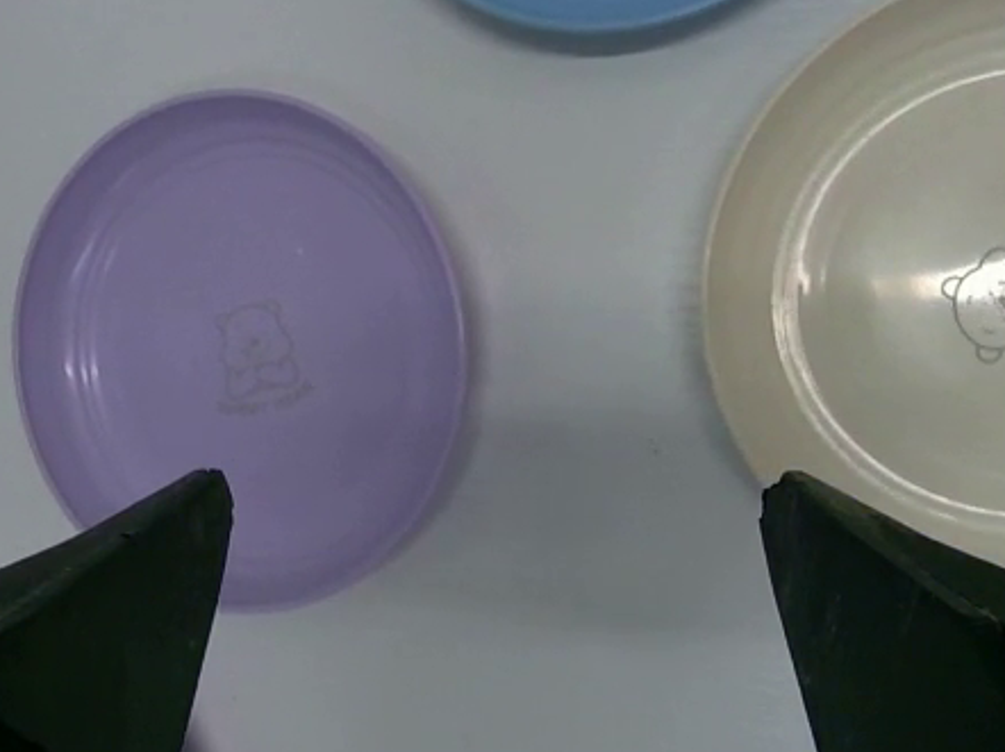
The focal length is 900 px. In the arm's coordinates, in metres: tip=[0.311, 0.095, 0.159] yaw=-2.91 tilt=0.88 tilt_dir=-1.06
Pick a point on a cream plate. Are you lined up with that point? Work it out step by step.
Cream plate: pixel (965, 241)
Spot straight below the gripper: (655, 411)
Error right in the image ≈ 0.098 m
Error up in the image ≈ 0.056 m
Image right, in the arm's axes = (cos(yaw), sin(yaw)) = (cos(-2.91), sin(-2.91)) = (-0.973, -0.230)
Image up, in the arm's axes = (-sin(yaw), cos(yaw)) = (0.230, -0.973)
Move = error right · image right + error up · image up = 0.098 · (-0.973, -0.230) + 0.056 · (0.230, -0.973) = (-0.082, -0.077) m
Target = tip + move = (0.311, 0.095) + (-0.082, -0.077) = (0.229, 0.018) m
Distance to move = √((-0.082)² + (-0.077)²) = 0.112 m
Lined up (within 0.02 m)? 0.112 ≥ 0.02, so no
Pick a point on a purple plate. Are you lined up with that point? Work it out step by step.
Purple plate: pixel (237, 294)
Spot straight below the gripper: (655, 411)
Error right in the image ≈ -0.166 m
Error up in the image ≈ 0.045 m
Image right, in the arm's axes = (cos(yaw), sin(yaw)) = (cos(-2.91), sin(-2.91)) = (-0.973, -0.230)
Image up, in the arm's axes = (-sin(yaw), cos(yaw)) = (0.230, -0.973)
Move = error right · image right + error up · image up = -0.166 · (-0.973, -0.230) + 0.045 · (0.230, -0.973) = (0.172, -0.006) m
Target = tip + move = (0.311, 0.095) + (0.172, -0.006) = (0.483, 0.089) m
Distance to move = √(0.172² + (-0.006)²) = 0.172 m
Lined up (within 0.02 m)? 0.172 ≥ 0.02, so no
